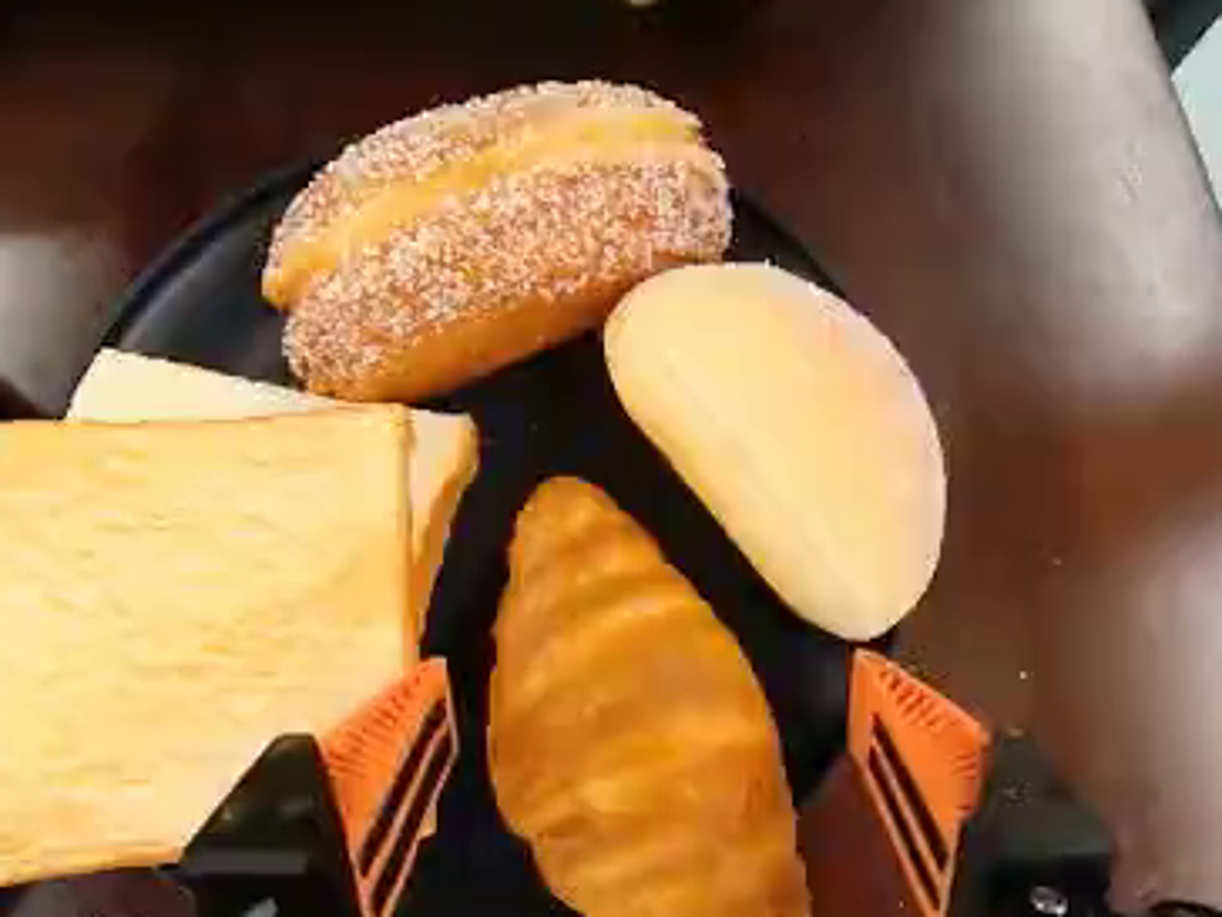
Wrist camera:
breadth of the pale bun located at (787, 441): 61 mm
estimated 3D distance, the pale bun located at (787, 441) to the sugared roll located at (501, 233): 92 mm
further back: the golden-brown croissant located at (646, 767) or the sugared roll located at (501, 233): The sugared roll
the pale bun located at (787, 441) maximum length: 105 mm
